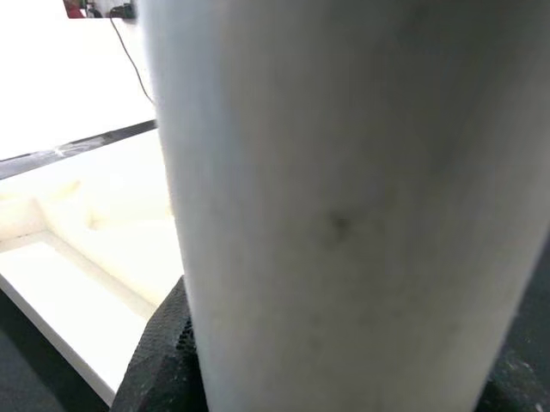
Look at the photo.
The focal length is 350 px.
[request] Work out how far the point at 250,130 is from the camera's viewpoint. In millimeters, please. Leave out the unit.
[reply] 44
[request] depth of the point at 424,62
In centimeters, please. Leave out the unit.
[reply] 3.8
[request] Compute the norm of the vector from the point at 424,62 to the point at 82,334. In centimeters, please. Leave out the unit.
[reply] 20.5
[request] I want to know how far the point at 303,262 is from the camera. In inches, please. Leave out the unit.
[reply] 2.0
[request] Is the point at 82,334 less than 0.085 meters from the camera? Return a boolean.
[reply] False
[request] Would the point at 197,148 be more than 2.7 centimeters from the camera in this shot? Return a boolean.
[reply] True
